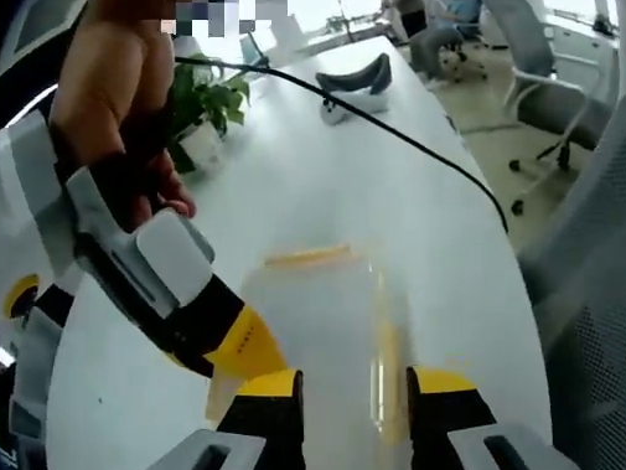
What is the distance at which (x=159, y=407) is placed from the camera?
0.746ft

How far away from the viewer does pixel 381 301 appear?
0.693 ft

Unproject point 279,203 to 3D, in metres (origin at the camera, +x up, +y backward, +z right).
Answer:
(0.044, -0.370, -0.048)

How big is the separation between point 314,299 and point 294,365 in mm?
65

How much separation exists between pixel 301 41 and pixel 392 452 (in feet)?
17.308

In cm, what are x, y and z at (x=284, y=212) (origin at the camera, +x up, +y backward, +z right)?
(3.0, -35.1, -3.8)

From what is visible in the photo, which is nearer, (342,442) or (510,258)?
(342,442)

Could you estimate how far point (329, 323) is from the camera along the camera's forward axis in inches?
8.64

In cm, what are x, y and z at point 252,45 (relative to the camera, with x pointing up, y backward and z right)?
(141.5, -156.9, -51.6)

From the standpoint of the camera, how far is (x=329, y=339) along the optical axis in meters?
0.209

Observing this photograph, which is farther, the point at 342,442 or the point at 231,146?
the point at 231,146

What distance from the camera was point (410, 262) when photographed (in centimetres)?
22.3

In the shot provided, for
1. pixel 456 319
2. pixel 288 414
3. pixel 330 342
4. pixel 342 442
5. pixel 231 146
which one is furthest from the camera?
pixel 231 146

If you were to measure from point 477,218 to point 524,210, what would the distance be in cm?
111.6

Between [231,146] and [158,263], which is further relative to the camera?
[231,146]

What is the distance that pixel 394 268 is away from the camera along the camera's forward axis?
0.743 ft

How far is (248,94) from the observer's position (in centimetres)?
62.5

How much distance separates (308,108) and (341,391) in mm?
627

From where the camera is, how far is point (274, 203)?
37.7 cm

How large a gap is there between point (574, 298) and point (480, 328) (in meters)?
0.083

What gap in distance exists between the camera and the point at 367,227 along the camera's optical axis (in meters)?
0.273

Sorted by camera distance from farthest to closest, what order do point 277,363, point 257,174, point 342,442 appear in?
point 257,174 → point 342,442 → point 277,363

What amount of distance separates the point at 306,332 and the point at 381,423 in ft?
0.334
